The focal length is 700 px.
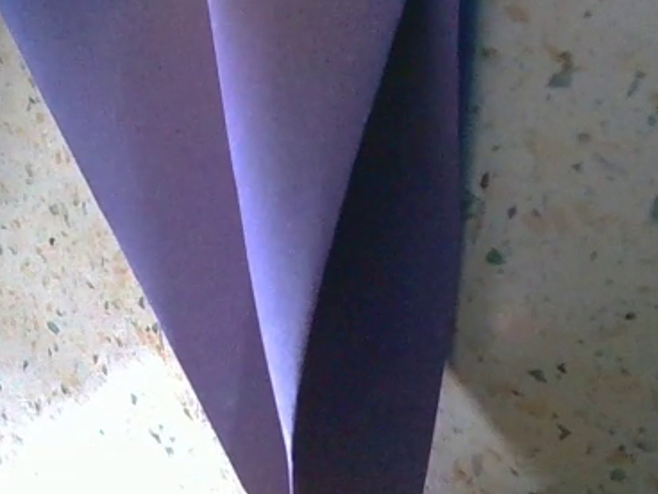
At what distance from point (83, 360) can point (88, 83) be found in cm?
6.0

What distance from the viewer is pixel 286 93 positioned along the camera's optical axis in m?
0.087

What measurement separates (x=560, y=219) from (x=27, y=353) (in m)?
0.133

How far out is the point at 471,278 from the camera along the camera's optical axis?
0.083m

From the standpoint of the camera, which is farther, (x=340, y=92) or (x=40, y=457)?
(x=40, y=457)

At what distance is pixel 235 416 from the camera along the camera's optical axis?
0.111m

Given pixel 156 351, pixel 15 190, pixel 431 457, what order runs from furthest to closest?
pixel 15 190
pixel 156 351
pixel 431 457

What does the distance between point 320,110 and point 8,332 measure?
0.119 meters

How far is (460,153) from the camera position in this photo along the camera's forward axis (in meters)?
0.081

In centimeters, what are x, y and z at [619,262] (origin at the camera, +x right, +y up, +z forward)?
(3.0, -0.2, 7.1)

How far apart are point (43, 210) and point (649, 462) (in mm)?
123

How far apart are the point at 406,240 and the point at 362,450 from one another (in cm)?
2.8

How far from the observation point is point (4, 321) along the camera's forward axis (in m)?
0.169

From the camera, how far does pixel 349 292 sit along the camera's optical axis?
8.6 centimetres

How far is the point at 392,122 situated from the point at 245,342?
0.044 metres

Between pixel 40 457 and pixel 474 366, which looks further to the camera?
pixel 40 457

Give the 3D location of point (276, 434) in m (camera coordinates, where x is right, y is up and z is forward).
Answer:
(-0.008, -0.029, 0.107)

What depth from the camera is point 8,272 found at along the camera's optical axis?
0.163 m

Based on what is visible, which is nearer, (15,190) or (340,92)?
(340,92)

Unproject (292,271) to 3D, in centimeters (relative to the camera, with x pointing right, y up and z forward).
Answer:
(-0.5, -0.3, 8.9)

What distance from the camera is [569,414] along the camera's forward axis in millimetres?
77

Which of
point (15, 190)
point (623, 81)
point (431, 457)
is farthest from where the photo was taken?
point (15, 190)

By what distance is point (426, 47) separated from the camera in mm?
78
